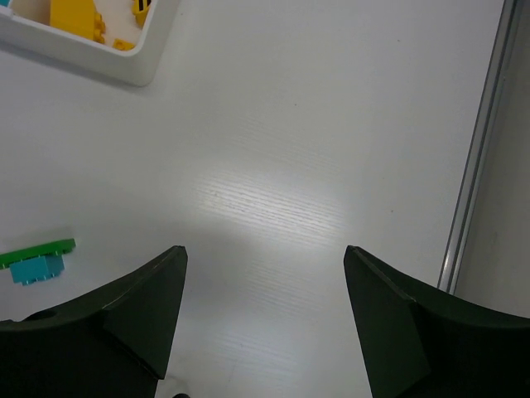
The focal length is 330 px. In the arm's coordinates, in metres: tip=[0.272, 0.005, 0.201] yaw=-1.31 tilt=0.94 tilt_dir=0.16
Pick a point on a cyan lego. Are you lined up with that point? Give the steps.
Cyan lego: at (34, 269)
Spot straight below the gripper: (242, 237)
Gap right in the image ≈ -0.199 m
Gap up in the image ≈ -0.029 m
Image right, in the arm's axes = (cos(yaw), sin(yaw)) = (cos(-1.31), sin(-1.31)) = (0.258, -0.966)
Image up, in the arm's axes = (-sin(yaw), cos(yaw)) = (0.966, 0.258)
Move = gap right · image right + gap up · image up = -0.199 · (0.258, -0.966) + (-0.029) · (0.966, 0.258) = (-0.079, 0.185) m
Goal = tip + move = (0.272, 0.005) + (-0.079, 0.185) = (0.193, 0.190) m
Length of the move = √((-0.079)² + 0.185²) = 0.201 m
Lined up (within 0.02 m)? 0.201 ≥ 0.02, so no
